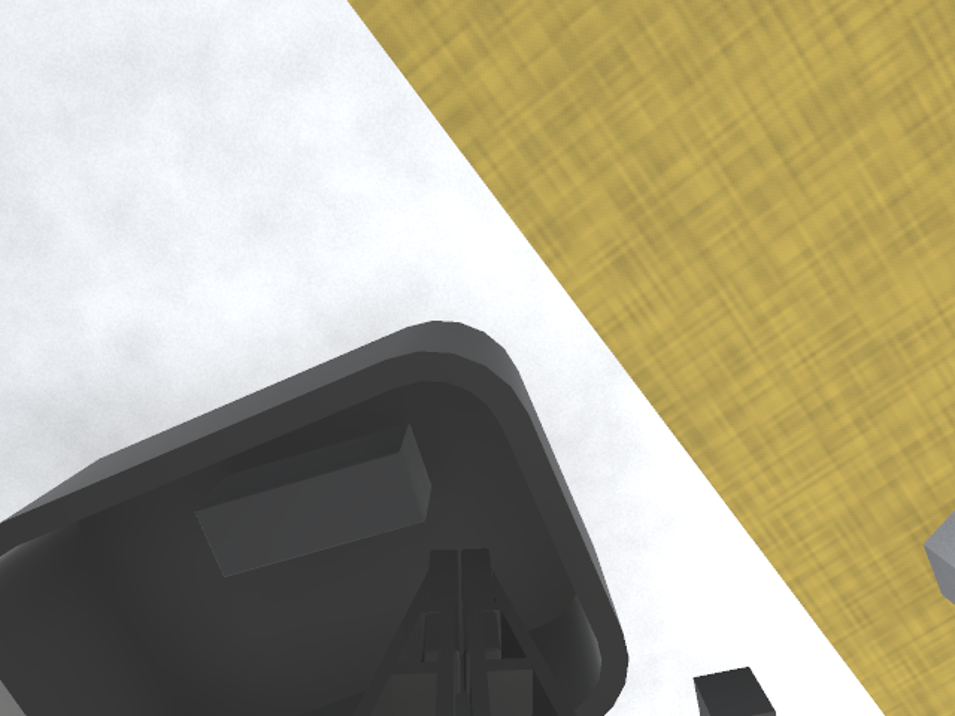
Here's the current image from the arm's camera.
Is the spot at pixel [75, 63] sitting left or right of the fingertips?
left
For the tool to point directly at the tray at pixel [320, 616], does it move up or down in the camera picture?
down
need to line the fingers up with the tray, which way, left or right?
left
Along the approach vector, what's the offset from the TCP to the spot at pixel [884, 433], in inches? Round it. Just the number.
1
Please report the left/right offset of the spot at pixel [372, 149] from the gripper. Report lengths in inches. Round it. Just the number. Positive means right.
-1
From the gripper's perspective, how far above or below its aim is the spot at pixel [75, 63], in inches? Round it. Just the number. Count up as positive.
6
